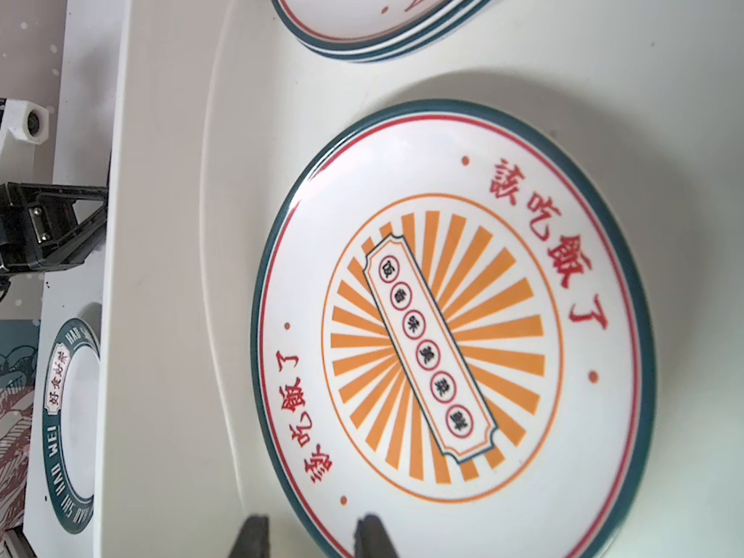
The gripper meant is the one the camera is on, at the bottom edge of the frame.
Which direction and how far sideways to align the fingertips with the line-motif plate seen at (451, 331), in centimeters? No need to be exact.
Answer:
5 cm right.
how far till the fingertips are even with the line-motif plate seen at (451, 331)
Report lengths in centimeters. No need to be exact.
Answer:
9 cm.
